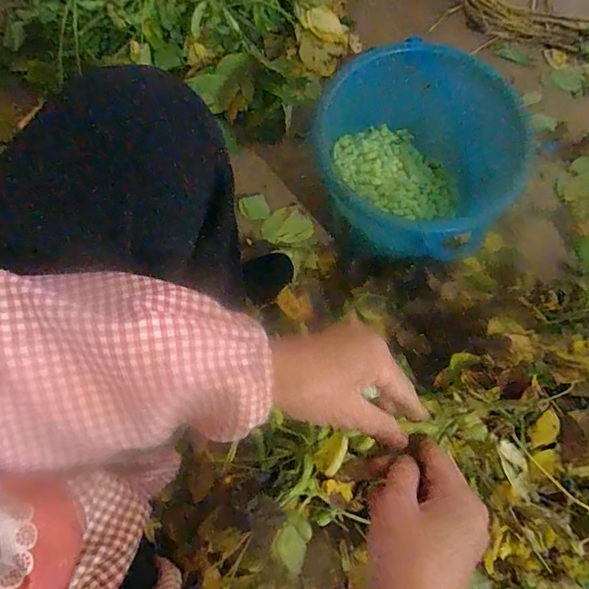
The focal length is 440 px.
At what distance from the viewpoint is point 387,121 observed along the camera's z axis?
0.641 meters

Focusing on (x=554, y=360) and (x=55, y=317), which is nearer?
(x=55, y=317)

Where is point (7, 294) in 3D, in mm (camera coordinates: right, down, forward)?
(-147, 0, 224)

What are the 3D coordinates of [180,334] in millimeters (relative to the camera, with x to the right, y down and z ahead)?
(-58, 21, 224)

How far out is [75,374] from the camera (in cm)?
23.1

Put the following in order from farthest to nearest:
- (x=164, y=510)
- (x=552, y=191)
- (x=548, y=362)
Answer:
(x=552, y=191) → (x=548, y=362) → (x=164, y=510)

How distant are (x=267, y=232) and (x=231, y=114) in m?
0.232

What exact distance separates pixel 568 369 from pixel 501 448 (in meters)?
0.124

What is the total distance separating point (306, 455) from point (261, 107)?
1.876 ft

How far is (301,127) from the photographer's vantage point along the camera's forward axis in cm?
73.7

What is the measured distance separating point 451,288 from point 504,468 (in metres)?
0.229

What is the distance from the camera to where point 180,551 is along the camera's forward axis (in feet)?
1.395

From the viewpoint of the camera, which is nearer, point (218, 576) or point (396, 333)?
point (218, 576)

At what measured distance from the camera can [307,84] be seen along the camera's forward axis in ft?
2.445

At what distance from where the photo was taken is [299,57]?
2.532ft

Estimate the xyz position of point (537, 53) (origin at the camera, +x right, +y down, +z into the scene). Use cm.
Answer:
(44.8, -44.3, 80.6)

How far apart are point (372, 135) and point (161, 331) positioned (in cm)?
52.1

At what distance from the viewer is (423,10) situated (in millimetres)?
826

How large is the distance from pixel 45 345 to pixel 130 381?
0.048m

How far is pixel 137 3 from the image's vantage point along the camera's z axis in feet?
2.304

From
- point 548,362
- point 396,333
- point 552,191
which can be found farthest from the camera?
point 552,191

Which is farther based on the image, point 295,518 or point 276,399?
point 295,518

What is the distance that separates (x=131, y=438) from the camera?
0.798 ft
